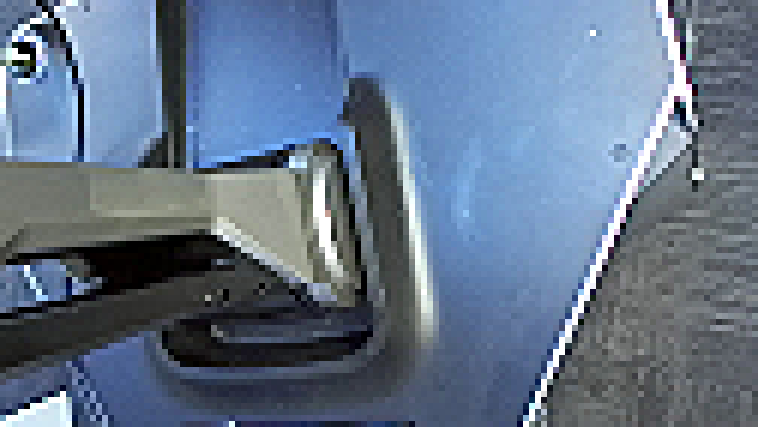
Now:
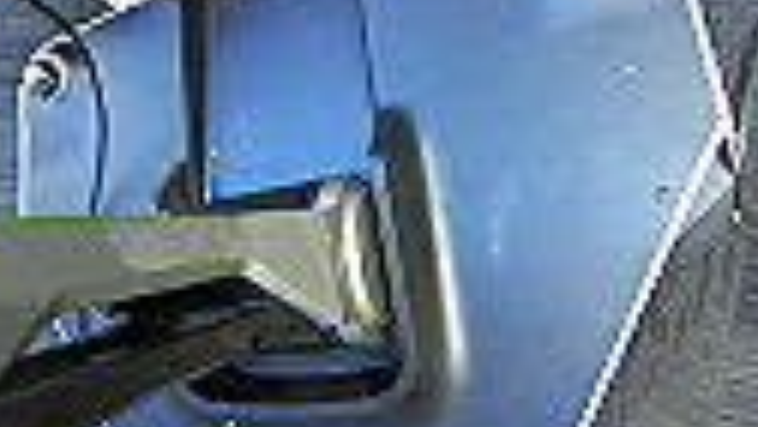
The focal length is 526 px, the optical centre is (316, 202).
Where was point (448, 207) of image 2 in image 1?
[417, 171]
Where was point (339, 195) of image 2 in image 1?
[309, 159]
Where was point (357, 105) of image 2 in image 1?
[331, 75]
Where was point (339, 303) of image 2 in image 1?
[309, 263]
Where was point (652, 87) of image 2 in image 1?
[611, 49]
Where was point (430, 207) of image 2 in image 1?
[400, 172]
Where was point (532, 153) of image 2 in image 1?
[497, 117]
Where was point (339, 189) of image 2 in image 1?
[309, 154]
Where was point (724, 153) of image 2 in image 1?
[681, 112]
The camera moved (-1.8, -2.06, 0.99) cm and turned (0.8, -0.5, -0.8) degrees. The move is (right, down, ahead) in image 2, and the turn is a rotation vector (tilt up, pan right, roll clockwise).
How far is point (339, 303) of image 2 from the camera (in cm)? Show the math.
Match in image 1: (309, 263)
Lens distortion: small
Corrected for the turn = (309, 263) rotated by (-0.8, 0.5, 0.8) degrees = (313, 270)
Disparity in y = 270 - 303 = -33 px
Pixels from centre = 270 - 202 = 68 px
Depth = (focal length * move down - pixels from centre * move ahead) / disparity = (526 * (-2.06) - 68 * 0.99) / (-33) = (-1083.56 - 67.32) / (-33) = -1150.88 / (-33) = 34.9 cm
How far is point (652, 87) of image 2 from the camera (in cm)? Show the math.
Match in image 1: (611, 49)
Lens distortion: small
Corrected for the turn = (611, 49) rotated by (-0.8, 0.5, 0.8) degrees = (618, 60)
Disparity in x = 618 - 652 = -34 px
Pixels from centre = 618 - 316 = 302 px
Depth = (focal length * move right - pixels from centre * move ahead) / disparity = (526 * (-1.8) - 302 * 0.99) / (-34) = (-946.8 - 298.98) / (-34) = -1245.78 / (-34) = 36.6 cm
